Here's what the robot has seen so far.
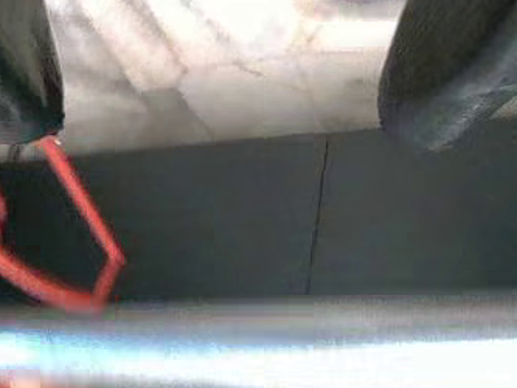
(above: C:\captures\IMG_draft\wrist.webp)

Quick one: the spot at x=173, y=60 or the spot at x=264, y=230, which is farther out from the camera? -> The spot at x=173, y=60
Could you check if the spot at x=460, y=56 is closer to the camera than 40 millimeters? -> Nope
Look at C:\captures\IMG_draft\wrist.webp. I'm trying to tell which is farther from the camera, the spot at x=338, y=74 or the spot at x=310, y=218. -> The spot at x=338, y=74
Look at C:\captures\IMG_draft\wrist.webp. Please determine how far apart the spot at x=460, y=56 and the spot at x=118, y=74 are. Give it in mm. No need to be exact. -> 1164 millimeters
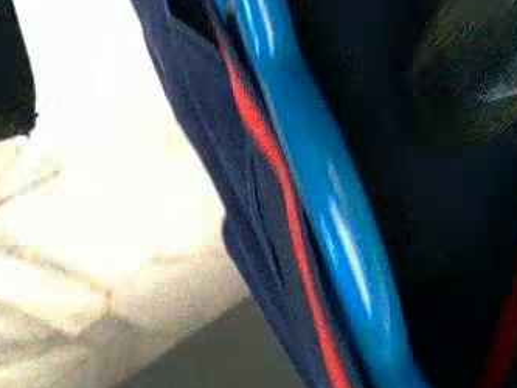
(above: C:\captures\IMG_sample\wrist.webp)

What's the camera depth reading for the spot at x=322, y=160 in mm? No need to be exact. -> 84 millimeters
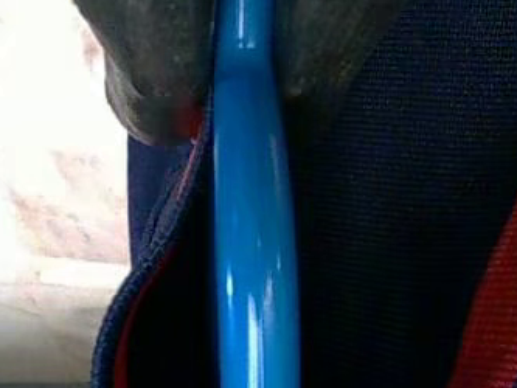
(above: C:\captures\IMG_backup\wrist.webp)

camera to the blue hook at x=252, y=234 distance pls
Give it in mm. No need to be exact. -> 67 millimeters
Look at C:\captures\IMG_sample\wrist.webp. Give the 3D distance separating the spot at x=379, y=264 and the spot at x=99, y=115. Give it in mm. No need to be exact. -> 804 millimeters
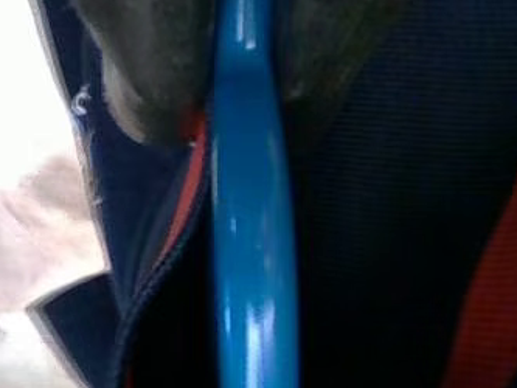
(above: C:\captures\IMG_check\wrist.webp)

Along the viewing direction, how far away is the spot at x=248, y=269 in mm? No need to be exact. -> 65 millimeters
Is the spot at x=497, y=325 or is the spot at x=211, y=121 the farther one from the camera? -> The spot at x=497, y=325
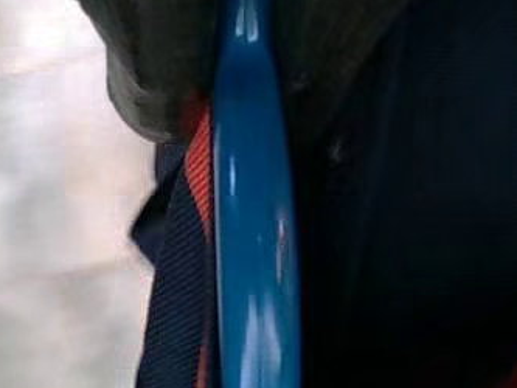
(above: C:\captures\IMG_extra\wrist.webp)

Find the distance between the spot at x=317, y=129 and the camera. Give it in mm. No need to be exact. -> 74 millimeters
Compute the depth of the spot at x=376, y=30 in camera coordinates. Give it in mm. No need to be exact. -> 66 millimeters
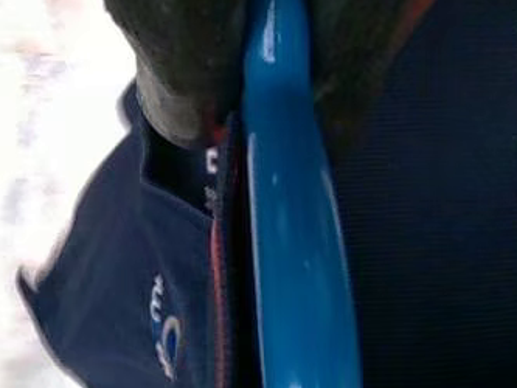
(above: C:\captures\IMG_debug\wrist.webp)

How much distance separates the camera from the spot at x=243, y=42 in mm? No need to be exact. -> 66 millimeters
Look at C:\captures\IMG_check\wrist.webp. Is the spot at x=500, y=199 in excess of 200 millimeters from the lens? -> Nope
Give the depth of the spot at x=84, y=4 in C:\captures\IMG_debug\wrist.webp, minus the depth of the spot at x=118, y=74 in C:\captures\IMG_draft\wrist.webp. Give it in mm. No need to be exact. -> -446 millimeters
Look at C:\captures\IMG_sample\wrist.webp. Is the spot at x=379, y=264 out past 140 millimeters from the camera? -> Nope
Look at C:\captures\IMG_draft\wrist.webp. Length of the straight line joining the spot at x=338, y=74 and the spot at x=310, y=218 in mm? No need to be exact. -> 300 millimeters
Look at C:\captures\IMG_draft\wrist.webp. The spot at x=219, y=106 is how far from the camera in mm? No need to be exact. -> 1196 millimeters
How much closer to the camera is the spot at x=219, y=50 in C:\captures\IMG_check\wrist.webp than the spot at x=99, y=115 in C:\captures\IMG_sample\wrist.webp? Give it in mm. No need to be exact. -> 776 millimeters
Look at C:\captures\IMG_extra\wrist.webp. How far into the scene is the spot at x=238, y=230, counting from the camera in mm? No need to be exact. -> 66 millimeters
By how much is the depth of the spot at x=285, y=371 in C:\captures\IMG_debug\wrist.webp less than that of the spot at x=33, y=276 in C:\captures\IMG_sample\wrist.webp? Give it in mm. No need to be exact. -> 916 millimeters
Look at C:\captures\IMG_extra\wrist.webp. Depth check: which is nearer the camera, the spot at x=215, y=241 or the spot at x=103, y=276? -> The spot at x=215, y=241
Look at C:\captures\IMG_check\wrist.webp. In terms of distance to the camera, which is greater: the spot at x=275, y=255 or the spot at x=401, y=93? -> The spot at x=401, y=93
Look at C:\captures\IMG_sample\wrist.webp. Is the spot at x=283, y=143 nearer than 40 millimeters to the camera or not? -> Nope
